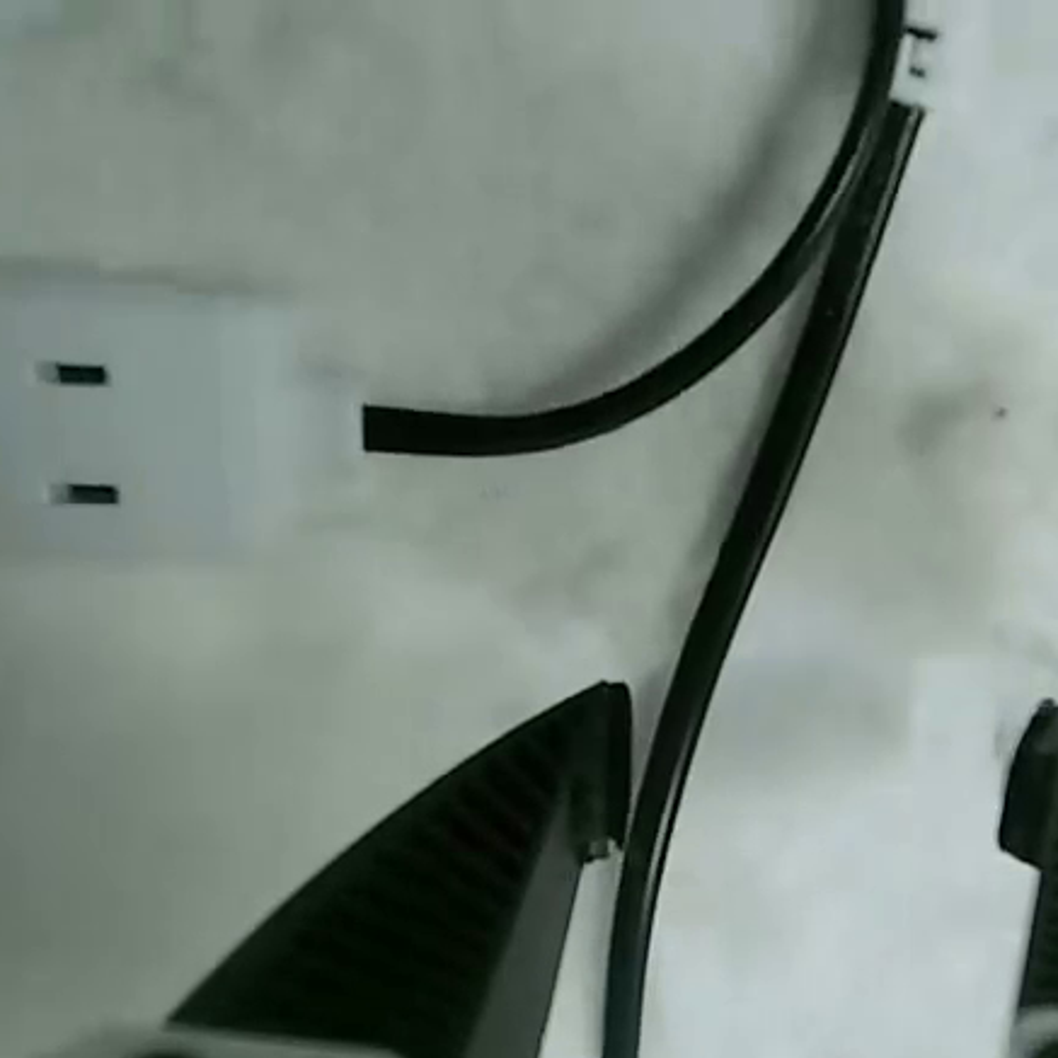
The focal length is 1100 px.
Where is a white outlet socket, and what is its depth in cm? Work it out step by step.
Position in the image: (95, 417)
Edge pixels: (133, 284), (133, 555)
Size in the image = 555 - 284 = 271 px
Actual size ~ 3.2 cm
Depth = focal length * actual size / size in the image = 1100 * 3.2 / 271 = 13.0 cm
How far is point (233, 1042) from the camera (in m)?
0.077
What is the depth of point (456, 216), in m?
0.127
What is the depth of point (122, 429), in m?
0.131
